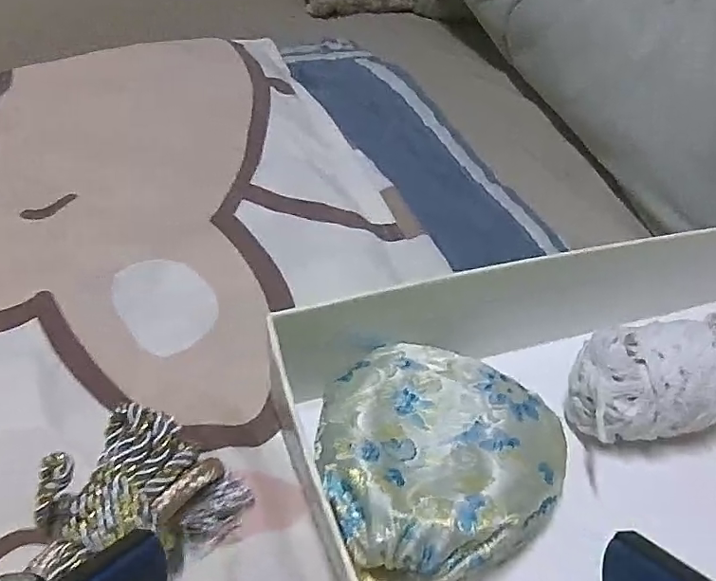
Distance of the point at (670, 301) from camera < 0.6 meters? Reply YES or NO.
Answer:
YES
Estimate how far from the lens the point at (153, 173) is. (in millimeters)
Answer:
Roughly 379 millimeters.
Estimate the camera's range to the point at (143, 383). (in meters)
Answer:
0.280 meters, roughly.
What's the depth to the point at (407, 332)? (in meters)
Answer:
It's 0.274 meters away.
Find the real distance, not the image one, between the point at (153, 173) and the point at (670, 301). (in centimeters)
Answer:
The distance is about 28.2 centimeters.
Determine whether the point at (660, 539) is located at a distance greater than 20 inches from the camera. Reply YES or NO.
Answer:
NO
